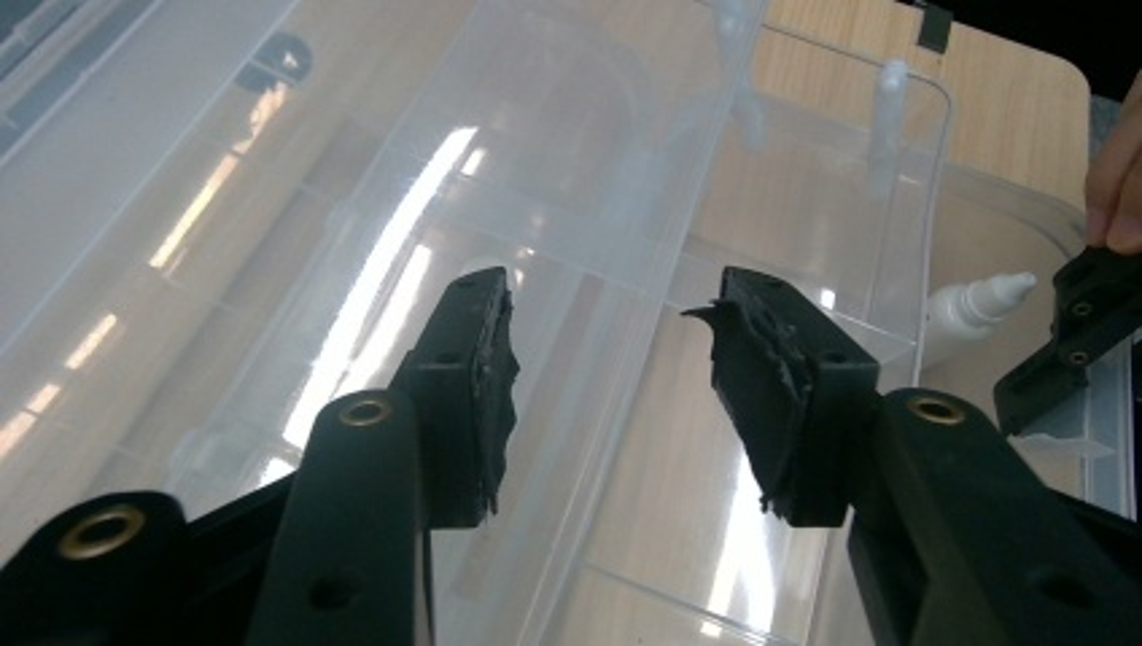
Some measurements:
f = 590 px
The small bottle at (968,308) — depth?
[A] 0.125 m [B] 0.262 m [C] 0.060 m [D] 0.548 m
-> [B]
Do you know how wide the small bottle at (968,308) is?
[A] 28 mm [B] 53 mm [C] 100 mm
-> [A]
